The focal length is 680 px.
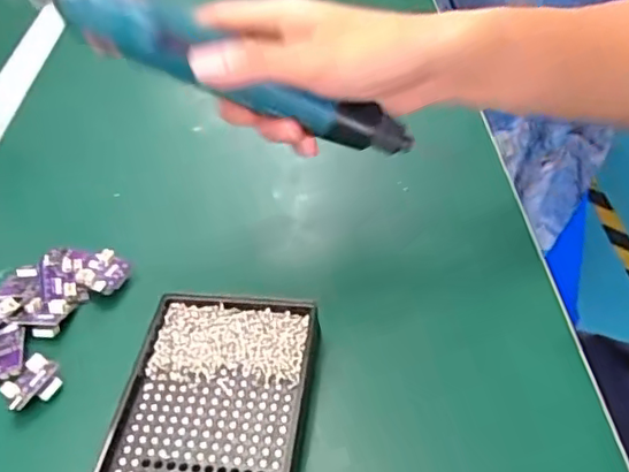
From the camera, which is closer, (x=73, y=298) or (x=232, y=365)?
(x=232, y=365)

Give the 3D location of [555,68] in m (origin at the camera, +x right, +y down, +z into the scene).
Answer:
(0.126, -0.088, 0.361)

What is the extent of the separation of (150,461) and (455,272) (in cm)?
20.9

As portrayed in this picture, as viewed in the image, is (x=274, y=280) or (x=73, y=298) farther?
(x=274, y=280)

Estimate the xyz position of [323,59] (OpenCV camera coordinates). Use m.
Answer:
(0.004, -0.089, 0.340)

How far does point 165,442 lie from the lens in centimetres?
32.2

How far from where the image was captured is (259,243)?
46.9 cm

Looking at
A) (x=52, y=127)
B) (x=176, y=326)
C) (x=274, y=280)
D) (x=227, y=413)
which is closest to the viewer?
(x=227, y=413)

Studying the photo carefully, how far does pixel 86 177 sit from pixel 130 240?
0.199 feet

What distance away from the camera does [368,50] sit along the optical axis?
0.343m

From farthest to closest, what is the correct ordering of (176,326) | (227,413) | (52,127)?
(52,127) > (176,326) > (227,413)

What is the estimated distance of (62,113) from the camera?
1.671ft

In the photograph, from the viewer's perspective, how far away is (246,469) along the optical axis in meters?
0.310

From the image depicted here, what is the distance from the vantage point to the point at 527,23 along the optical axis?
364mm

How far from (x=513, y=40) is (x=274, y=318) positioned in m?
0.193

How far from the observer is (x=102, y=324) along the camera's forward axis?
40.0 cm

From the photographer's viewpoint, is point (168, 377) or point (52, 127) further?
point (52, 127)

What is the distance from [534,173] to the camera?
39.98 inches

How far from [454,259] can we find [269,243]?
126 millimetres

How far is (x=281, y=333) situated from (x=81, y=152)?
232 millimetres

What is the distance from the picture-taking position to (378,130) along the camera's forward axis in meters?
0.395

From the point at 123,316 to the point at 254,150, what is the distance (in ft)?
0.525

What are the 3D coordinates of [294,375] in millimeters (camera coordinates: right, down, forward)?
(-11, 71, 345)
